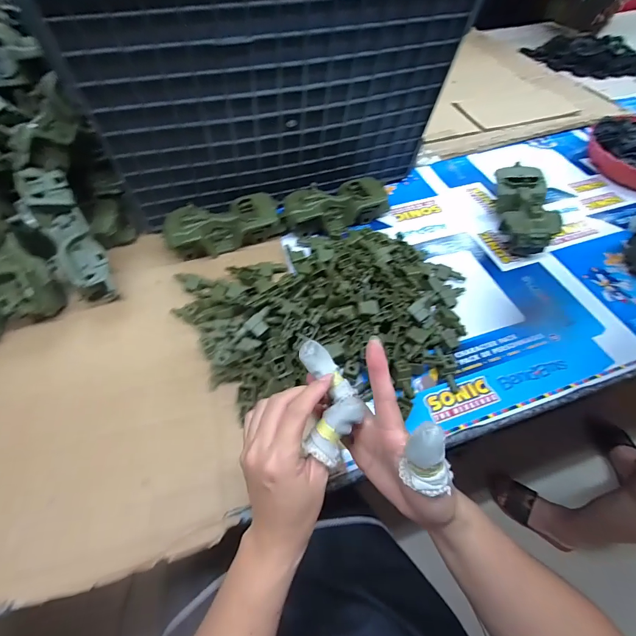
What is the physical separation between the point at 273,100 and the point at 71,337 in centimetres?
41.4

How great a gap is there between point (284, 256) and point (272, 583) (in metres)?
0.430

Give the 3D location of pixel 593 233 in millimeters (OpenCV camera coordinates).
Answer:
(466, -144, 603)

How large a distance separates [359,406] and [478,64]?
3.619ft

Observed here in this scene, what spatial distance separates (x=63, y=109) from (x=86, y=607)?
1.202m

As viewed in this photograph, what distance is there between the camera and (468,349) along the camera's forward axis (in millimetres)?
481

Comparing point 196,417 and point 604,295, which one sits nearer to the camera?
point 196,417

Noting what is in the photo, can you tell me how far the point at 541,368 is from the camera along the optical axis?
1.523 ft

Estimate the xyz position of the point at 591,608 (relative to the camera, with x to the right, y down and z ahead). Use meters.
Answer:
(0.228, 0.242, 0.297)

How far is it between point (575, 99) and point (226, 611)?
3.903 feet

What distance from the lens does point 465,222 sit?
2.114ft

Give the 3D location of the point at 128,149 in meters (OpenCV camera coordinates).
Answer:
(-0.247, -0.219, 0.463)

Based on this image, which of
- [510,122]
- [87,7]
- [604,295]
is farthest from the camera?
[510,122]

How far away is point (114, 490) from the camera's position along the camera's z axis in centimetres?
37.9

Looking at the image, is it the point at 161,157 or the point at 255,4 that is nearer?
the point at 255,4

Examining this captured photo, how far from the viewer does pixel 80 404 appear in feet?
1.425

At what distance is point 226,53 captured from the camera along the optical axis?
1.294 ft

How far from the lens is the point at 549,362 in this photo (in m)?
0.470

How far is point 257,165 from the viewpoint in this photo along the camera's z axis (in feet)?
1.763

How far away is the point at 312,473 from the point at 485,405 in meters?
0.274

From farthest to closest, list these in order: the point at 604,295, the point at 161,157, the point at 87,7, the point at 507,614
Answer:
1. the point at 604,295
2. the point at 161,157
3. the point at 87,7
4. the point at 507,614

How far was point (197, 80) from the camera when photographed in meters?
0.413

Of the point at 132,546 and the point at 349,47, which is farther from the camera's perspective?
the point at 349,47
